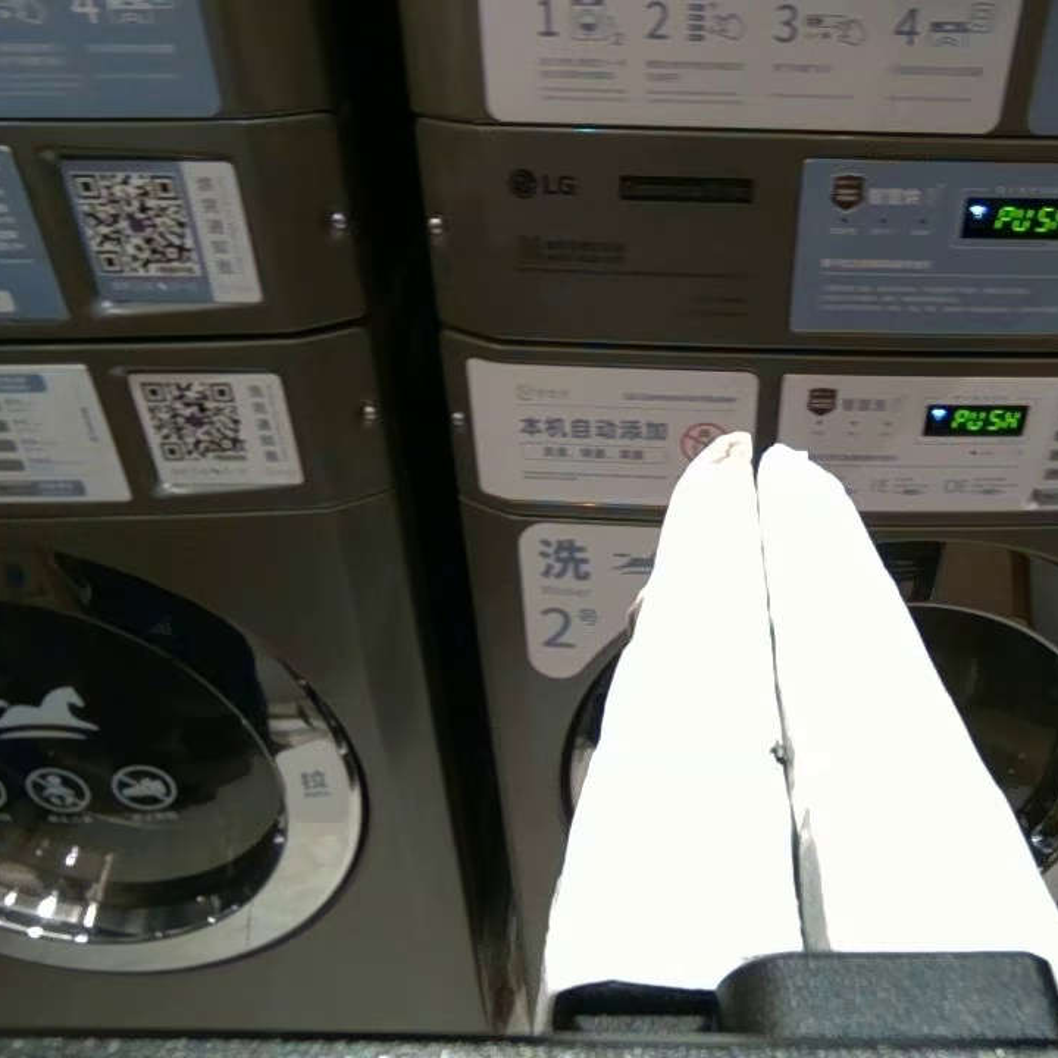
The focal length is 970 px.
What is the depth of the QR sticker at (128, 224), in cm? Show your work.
Actual size ≈ 6.4 cm
Endpoints: (83, 224), (191, 224)
Size in pixels = 191 - 83 = 108 px
Depth = focal length * actual size / size in pixels = 970 * 6.4 / 108 = 57.5 cm
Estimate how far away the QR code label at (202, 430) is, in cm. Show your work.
Actual size ≈ 9.9 cm
Endpoints: (146, 434), (291, 424)
Size in pixels = sqrt((291 - 146)^2 + (434 - 424)^2) = 145 px
Depth = focal length * actual size / size in pixels = 970 * 9.9 / 145 = 66.2 cm
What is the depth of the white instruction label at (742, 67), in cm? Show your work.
Actual size ≈ 28.4 cm
Endpoints: (485, 67), (1010, 67)
Size in pixels = 1010 - 485 = 525 px
Depth = focal length * actual size / size in pixels = 970 * 28.4 / 525 = 52.5 cm
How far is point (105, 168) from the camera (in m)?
0.56
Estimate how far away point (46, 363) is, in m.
0.62
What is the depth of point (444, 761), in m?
0.90
